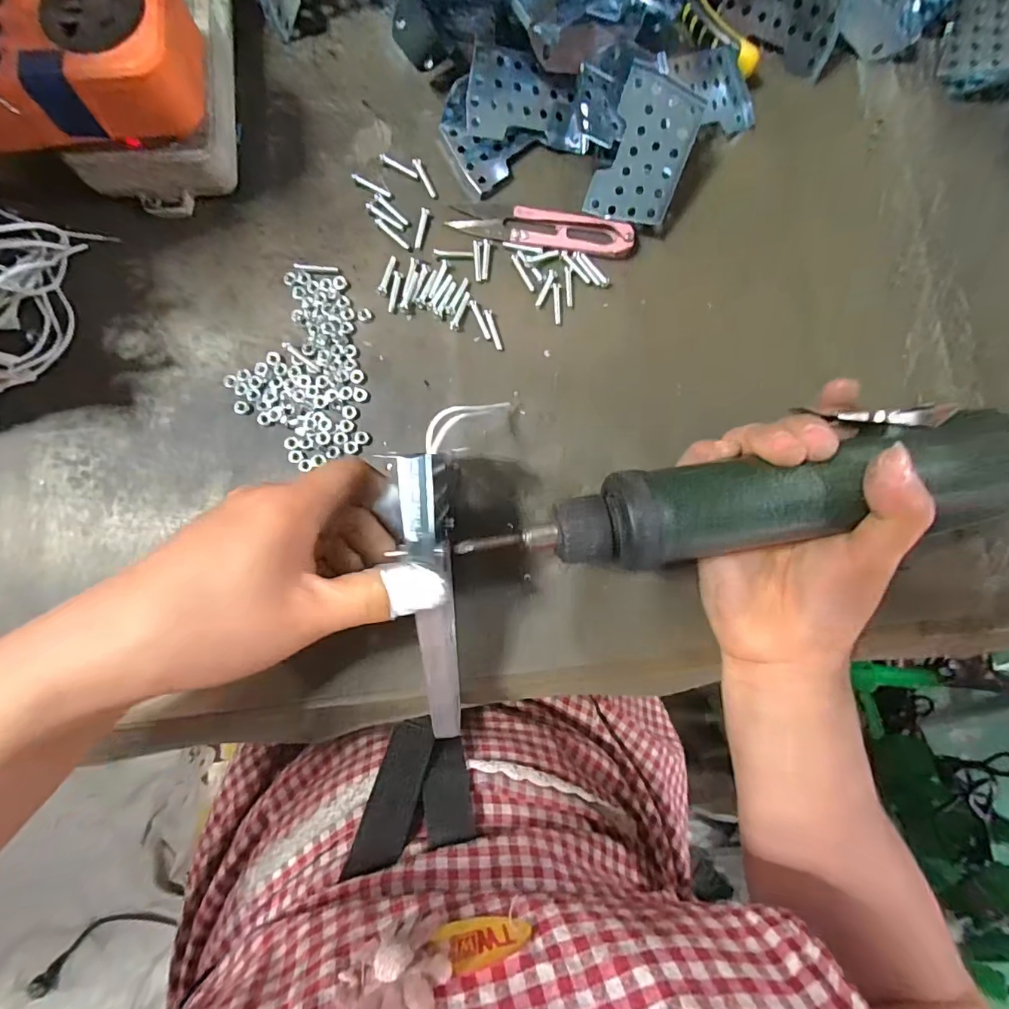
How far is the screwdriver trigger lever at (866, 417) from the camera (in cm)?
21.5
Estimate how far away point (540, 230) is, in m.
0.273
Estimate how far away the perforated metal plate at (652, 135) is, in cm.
26.8
